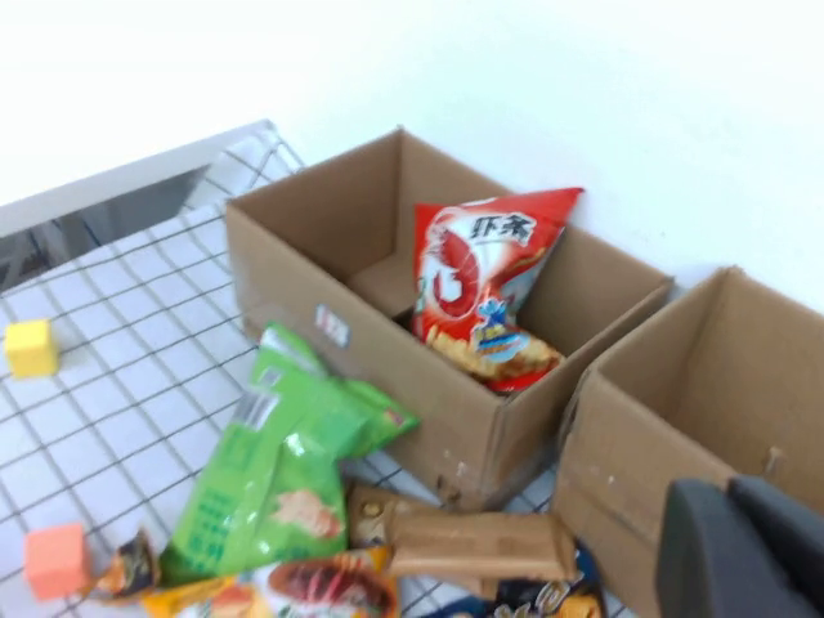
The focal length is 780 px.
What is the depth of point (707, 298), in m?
0.57
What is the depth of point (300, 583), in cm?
49.1
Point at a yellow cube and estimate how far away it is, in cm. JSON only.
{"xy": [28, 349], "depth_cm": 66.0}
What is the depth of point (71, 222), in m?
0.87
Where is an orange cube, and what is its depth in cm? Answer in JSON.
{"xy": [56, 560], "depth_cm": 51.8}
